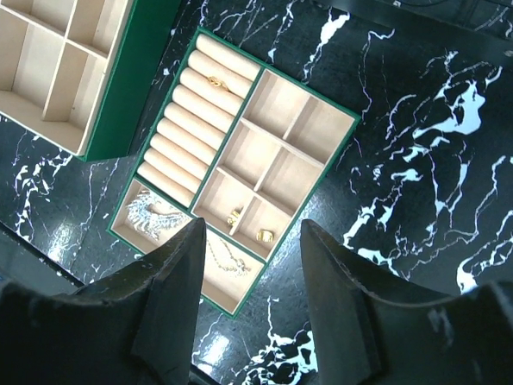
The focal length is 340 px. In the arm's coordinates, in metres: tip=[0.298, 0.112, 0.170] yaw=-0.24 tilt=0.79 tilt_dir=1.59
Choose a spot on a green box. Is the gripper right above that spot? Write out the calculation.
Green box: pixel (285, 135)
Spot straight below the gripper: (297, 183)
Gap right in the picture ≈ -0.008 m
Gap up in the picture ≈ 0.042 m
Picture right, in the arm's axes = (cos(yaw), sin(yaw)) = (cos(-0.24), sin(-0.24)) = (0.971, -0.238)
Picture up, in the arm's axes = (-sin(yaw), cos(yaw)) = (0.238, 0.971)
Move = gap right · picture right + gap up · picture up = -0.008 · (0.971, -0.238) + 0.042 · (0.238, 0.971) = (0.002, 0.043) m
New position = tip + move = (0.298, 0.112) + (0.002, 0.043) = (0.300, 0.155) m
Length of the move = √(0.002² + 0.043²) = 0.043 m
Lined up (within 0.02 m)? 0.043 ≥ 0.02, so no
